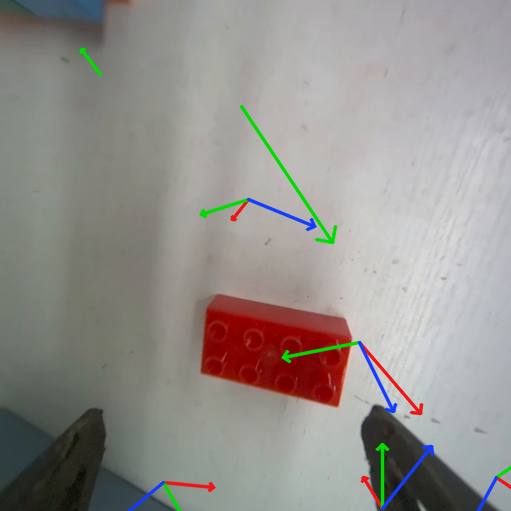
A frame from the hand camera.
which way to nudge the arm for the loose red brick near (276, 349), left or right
right
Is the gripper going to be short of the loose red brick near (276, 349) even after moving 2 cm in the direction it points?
yes
